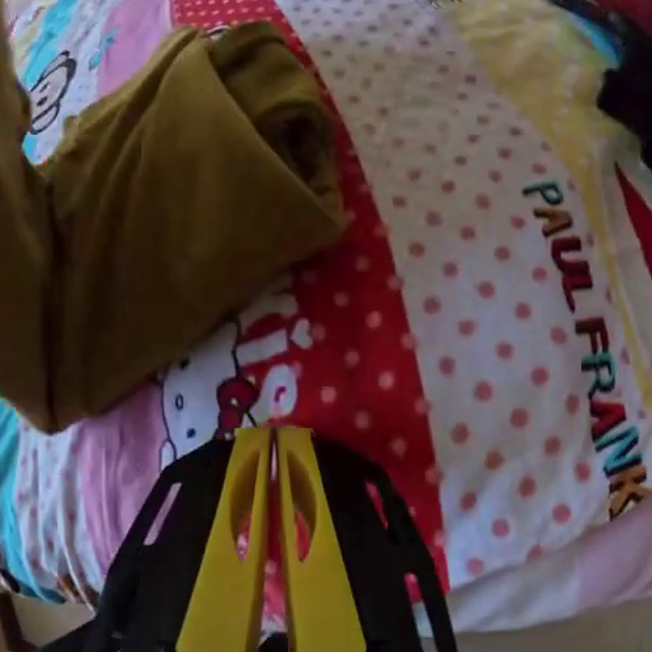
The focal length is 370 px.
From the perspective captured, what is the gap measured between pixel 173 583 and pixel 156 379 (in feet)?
0.594

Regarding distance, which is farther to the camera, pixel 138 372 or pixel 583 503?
pixel 138 372

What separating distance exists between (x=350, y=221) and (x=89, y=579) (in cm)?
29.5

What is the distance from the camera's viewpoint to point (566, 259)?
172mm

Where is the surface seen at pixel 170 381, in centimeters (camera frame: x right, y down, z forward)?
(-9.6, 3.1, 21.3)

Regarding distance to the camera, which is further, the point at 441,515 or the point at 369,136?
the point at 369,136

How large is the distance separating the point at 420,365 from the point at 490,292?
0.167 feet

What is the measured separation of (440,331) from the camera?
17.7 cm

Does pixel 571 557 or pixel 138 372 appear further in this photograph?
pixel 138 372

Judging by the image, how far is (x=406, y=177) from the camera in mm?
211

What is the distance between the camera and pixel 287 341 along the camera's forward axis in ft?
0.650

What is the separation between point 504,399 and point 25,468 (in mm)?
343

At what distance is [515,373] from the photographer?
0.528ft

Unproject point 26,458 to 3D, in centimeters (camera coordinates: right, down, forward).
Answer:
(-24.7, 9.4, 22.1)

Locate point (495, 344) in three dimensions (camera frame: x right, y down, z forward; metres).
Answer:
(0.080, 0.005, 0.168)

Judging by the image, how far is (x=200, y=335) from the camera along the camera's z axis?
204mm

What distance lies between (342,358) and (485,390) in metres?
0.071

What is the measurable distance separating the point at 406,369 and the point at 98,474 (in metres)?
0.209

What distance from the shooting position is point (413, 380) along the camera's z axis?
0.173 metres

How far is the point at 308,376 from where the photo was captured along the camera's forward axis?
18.8 centimetres

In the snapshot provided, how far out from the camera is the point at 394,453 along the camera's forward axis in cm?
16.4
